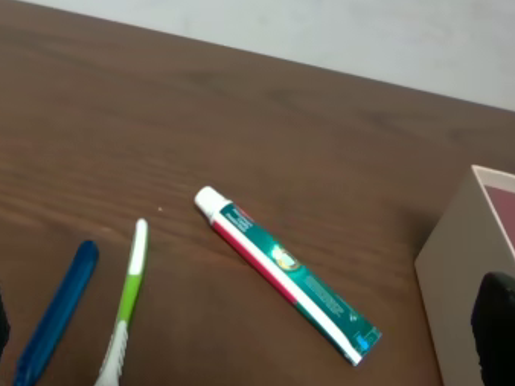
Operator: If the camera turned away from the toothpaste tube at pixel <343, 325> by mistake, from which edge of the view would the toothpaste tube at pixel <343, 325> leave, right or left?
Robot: right
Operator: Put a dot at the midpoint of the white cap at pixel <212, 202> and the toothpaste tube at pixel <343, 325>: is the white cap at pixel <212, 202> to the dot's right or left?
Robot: left
